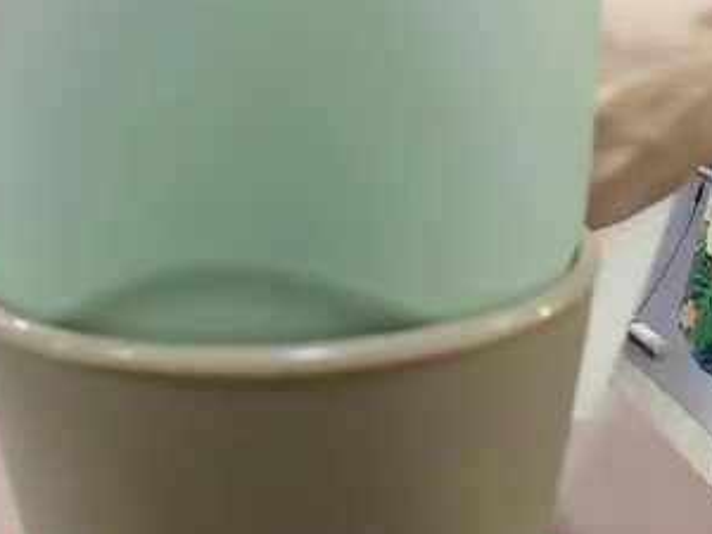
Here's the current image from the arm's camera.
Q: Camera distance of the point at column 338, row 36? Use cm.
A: It's roughly 6.8 centimetres from the lens.
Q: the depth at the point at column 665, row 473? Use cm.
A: 55.0 centimetres, roughly.
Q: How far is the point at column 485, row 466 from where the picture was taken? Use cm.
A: Its depth is about 8.7 centimetres.
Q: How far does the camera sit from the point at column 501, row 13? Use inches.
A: About 2.9 inches.
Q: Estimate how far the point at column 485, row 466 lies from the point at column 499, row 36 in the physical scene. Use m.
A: Best guess: 0.043 metres.
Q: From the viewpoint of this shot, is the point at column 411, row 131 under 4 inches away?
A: Yes
